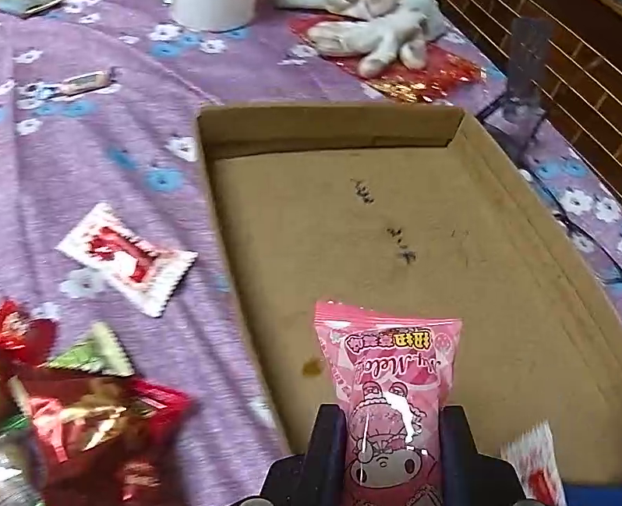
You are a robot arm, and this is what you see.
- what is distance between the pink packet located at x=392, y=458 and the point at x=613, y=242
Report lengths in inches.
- Approximately 13.0 inches
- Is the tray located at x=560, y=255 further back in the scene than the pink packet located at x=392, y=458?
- Yes
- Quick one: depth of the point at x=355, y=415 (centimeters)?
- Approximately 10.8 centimeters
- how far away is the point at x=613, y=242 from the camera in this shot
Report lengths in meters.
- Approximately 0.334 meters
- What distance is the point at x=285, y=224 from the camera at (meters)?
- Approximately 0.283 meters
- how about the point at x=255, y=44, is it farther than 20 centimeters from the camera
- Yes
